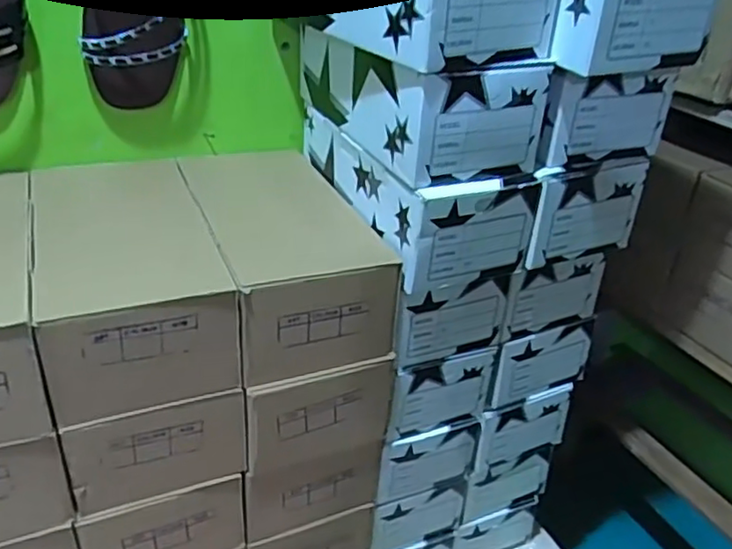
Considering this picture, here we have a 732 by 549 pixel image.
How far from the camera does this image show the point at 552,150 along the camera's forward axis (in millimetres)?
563

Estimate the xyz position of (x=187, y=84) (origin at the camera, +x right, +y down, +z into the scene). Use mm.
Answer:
(-183, -195, 663)

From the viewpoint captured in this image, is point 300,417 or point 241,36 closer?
point 300,417

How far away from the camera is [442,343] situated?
611 millimetres

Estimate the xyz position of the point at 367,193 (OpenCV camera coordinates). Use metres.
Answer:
(0.001, -0.074, 0.593)

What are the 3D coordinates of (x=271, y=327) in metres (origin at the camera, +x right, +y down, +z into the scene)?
(-0.076, 0.043, 0.514)

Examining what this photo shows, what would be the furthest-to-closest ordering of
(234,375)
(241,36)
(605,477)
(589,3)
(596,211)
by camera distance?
(605,477) > (241,36) > (596,211) > (234,375) > (589,3)

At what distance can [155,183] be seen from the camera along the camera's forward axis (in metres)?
0.639

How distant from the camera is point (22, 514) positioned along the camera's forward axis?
19.52 inches

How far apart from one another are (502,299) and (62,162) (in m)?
0.460

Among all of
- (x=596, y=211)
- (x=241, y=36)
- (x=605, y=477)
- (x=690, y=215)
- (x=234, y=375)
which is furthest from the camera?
(x=605, y=477)

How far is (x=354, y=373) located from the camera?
574 mm

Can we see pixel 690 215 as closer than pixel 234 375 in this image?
No

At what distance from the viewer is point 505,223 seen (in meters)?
0.555

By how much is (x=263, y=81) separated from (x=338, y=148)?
0.129 meters

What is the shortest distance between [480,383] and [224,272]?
1.017 ft

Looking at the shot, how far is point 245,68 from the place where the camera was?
67.7 cm

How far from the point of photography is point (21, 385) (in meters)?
0.444

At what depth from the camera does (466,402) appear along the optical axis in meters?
0.679

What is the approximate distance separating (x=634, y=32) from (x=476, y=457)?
47.1 centimetres

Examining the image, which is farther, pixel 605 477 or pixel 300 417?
pixel 605 477

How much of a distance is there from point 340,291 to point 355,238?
2.12 inches
